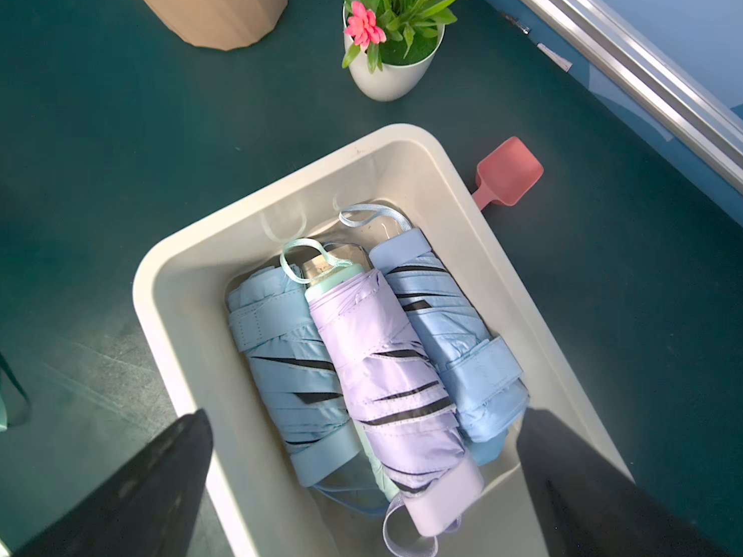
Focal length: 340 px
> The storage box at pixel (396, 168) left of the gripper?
No
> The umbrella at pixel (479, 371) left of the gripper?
No
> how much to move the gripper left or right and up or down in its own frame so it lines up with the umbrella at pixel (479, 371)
Right 8.2 centimeters, down 9.9 centimeters
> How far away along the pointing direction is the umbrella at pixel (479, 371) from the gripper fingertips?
12.4 centimeters
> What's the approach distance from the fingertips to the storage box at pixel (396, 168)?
21.6 centimeters
